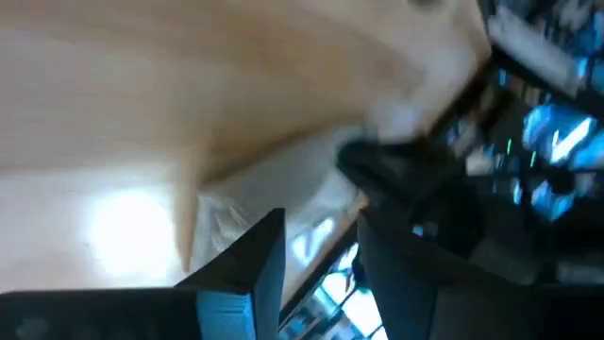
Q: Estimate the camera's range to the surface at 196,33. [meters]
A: 0.092 m
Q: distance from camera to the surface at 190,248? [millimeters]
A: 183 mm
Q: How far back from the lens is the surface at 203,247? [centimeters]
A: 18.6 cm
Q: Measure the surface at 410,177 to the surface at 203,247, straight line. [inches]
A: 5.9 in
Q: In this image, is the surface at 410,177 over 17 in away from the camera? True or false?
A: false
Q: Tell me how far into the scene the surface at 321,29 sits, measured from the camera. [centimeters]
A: 13.3 cm
